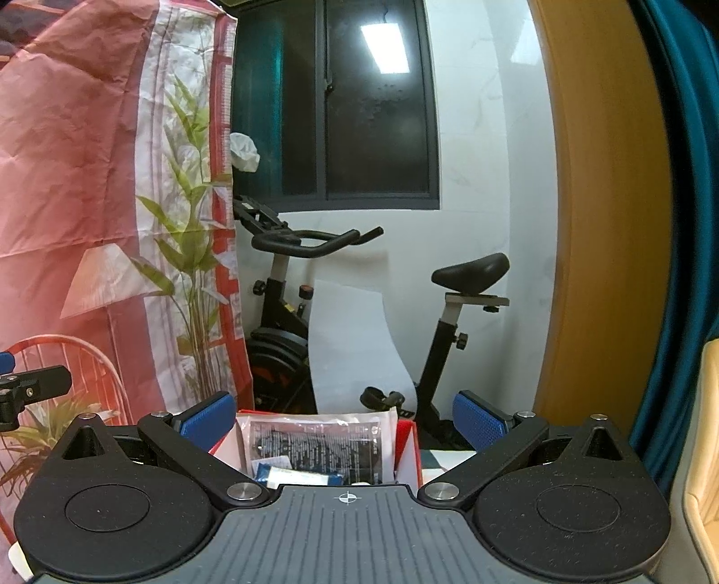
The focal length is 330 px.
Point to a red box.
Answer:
[407, 454]

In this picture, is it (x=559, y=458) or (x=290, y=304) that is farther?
(x=290, y=304)

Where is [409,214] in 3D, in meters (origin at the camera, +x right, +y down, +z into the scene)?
(0.253, -0.379, 1.229)

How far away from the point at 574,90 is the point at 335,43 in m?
1.25

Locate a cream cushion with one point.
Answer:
[706,449]

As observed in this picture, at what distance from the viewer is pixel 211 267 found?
35.31 inches

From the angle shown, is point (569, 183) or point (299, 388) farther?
point (299, 388)

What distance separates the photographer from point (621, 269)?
1.780ft

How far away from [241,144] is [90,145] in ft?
3.30

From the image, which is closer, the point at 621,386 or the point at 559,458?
the point at 559,458

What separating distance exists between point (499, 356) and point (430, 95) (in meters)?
1.15

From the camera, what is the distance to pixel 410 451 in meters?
0.49

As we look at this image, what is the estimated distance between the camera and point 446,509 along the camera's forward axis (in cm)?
5.1

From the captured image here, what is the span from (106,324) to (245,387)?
58.2 cm

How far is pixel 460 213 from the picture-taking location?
1.17 meters

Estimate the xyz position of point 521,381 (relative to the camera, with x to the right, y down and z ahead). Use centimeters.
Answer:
(55.0, 20.8, 91.9)

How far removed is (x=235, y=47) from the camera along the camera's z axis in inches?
54.41

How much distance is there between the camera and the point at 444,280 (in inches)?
38.23

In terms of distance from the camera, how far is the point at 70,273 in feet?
1.51
